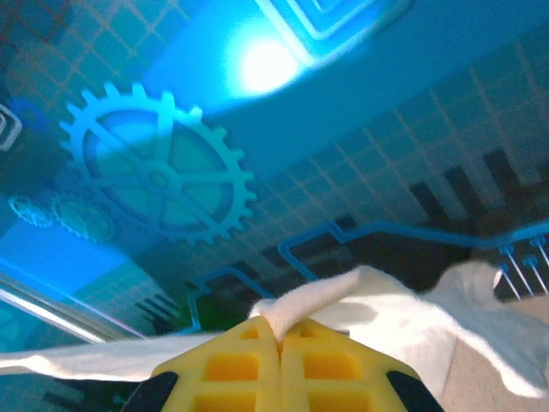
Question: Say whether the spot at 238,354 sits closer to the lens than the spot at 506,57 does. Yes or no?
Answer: Yes.

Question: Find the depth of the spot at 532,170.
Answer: About 369 millimetres.

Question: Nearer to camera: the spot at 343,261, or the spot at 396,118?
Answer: The spot at 396,118.

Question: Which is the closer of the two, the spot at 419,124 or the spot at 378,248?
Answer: The spot at 419,124.

